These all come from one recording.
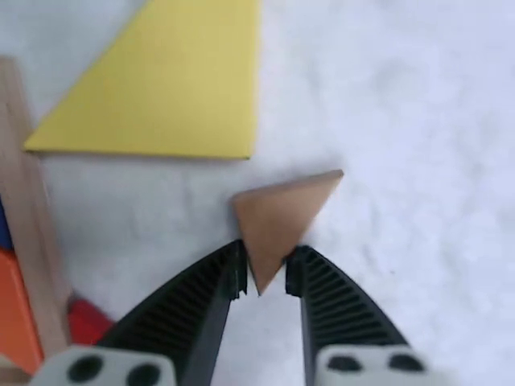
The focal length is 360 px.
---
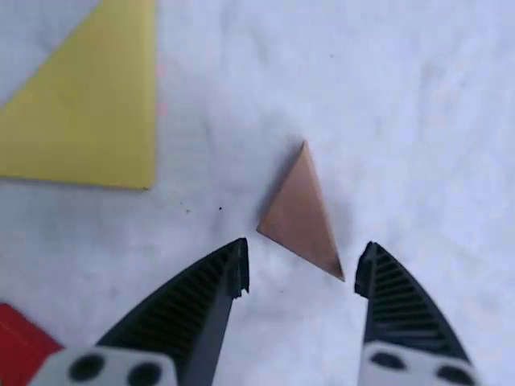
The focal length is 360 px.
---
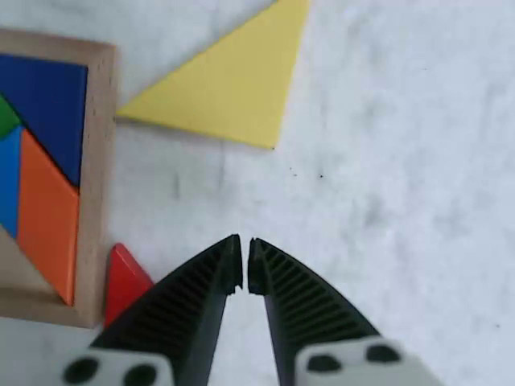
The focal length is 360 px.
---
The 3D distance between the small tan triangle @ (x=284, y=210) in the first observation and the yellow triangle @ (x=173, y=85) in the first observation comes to 46 mm.
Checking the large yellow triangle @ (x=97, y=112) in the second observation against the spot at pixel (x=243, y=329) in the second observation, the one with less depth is the large yellow triangle @ (x=97, y=112) in the second observation.
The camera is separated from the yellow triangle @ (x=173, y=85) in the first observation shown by 99 mm.
